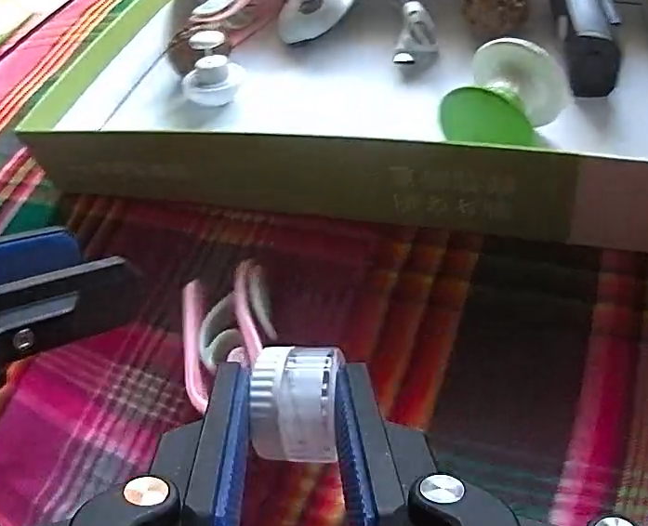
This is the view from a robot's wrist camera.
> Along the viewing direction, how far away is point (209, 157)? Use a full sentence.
Relative to the camera, point (209, 157) sits at a depth of 17.3 cm.
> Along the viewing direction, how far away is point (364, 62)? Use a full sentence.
Relative to the camera, point (364, 62) sits at a depth of 22.8 cm.
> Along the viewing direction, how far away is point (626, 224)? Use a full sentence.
Relative to the camera, point (626, 224) sits at a depth of 13.8 cm.
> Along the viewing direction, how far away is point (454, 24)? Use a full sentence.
Relative to the camera, point (454, 24) sits at a depth of 23.0 cm.
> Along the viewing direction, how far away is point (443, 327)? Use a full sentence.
Relative to the camera, point (443, 327) sits at a depth of 15.1 cm.
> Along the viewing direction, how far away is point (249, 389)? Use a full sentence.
Relative to the camera, point (249, 389) sits at a depth of 11.5 cm.
